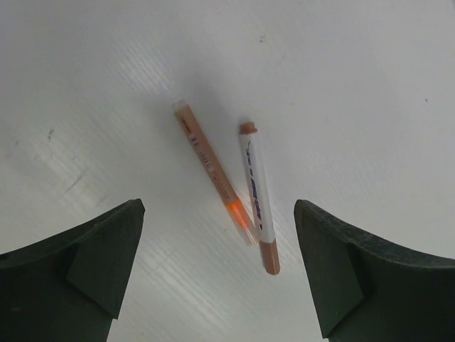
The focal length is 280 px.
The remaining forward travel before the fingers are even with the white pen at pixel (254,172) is 46 millimeters.
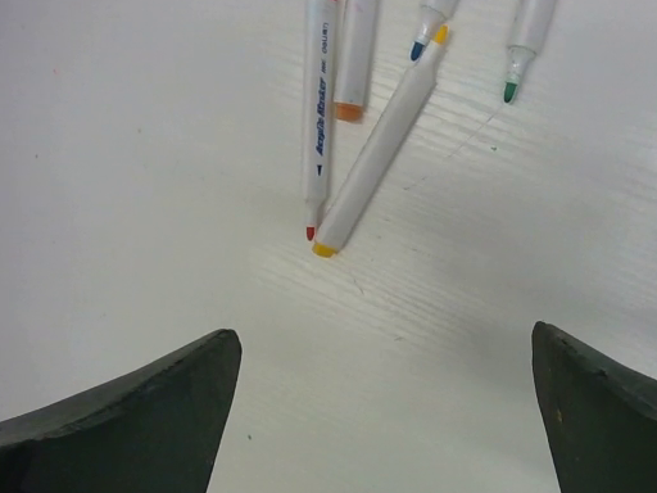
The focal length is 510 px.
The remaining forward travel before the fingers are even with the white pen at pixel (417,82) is 117 millimeters.
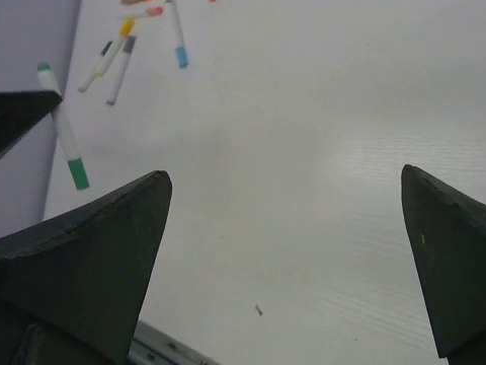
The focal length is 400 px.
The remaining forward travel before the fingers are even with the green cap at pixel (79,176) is 123 millimeters.
